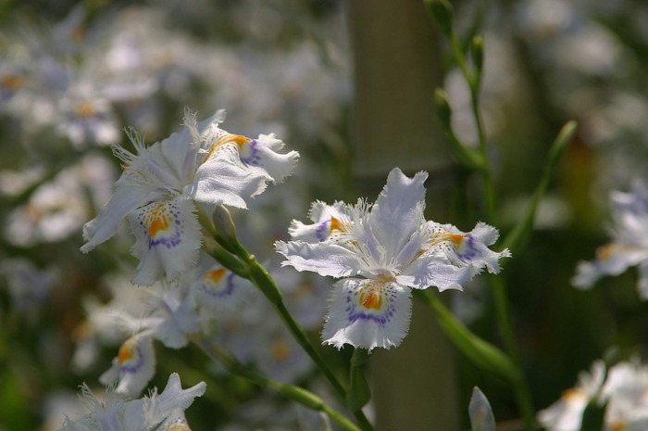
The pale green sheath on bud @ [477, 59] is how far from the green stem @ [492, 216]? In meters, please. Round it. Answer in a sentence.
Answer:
Measured point to point, the green stem @ [492, 216] and the pale green sheath on bud @ [477, 59] are 0.04 meters apart.
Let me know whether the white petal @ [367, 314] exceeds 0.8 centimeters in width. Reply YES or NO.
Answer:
YES
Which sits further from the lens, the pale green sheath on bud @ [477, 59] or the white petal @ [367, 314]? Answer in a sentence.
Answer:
Between the white petal @ [367, 314] and the pale green sheath on bud @ [477, 59], the object deeper in the scene is the pale green sheath on bud.
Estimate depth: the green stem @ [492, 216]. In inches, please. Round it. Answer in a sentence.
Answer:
The green stem @ [492, 216] lies at roughly 13 inches from the camera.
